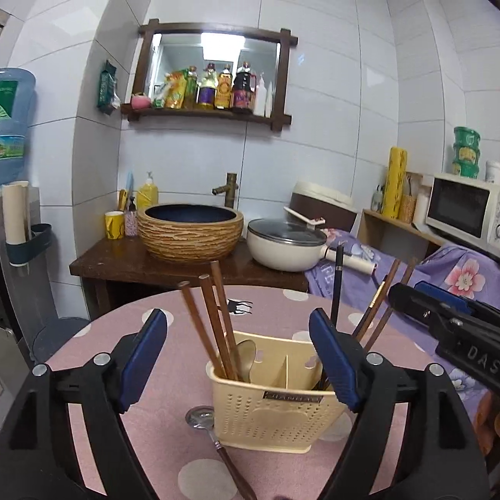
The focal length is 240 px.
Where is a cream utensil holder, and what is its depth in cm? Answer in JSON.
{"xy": [272, 414], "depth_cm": 18.6}
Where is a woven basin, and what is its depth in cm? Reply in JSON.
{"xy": [175, 233], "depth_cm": 68.2}
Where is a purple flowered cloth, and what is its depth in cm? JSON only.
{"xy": [439, 268], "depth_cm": 61.7}
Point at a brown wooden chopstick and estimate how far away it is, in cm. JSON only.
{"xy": [184, 285], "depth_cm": 16.1}
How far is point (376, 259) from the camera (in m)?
0.737
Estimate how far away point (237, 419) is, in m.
0.200
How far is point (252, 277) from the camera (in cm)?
72.9
